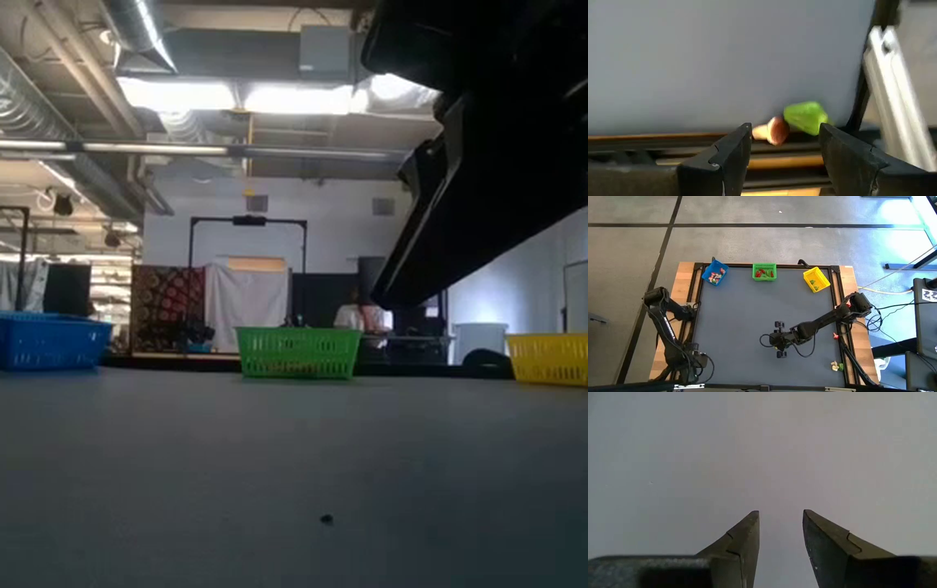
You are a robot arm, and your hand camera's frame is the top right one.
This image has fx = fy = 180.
Not the length, the width: how wide is the brown-capped mushroom at (772, 130)? Roughly is fine. Write numbers in words.
=> Twenty-four millimetres.
What depth does the camera see the brown-capped mushroom at (772, 130) at? Roughly is fine. Write numbers in words.
=> One hundred sixty-six millimetres.
